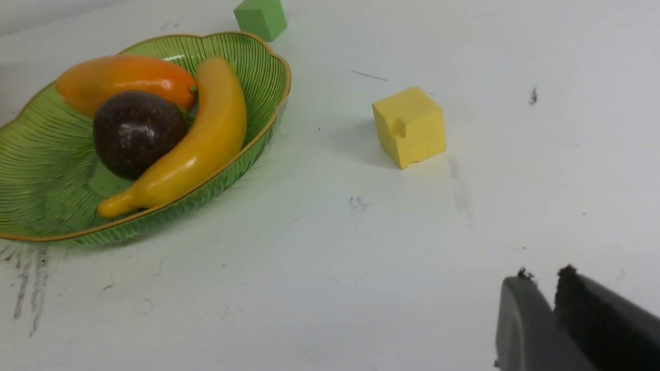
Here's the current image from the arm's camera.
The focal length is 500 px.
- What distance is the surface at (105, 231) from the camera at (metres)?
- Roughly 0.295 m
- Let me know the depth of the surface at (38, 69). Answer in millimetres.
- Roughly 605 mm
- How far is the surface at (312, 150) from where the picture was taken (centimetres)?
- Roughly 36.7 cm
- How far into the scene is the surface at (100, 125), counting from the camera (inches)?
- Roughly 13.7 in
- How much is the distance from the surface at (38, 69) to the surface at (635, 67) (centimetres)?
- Roughly 61.5 cm
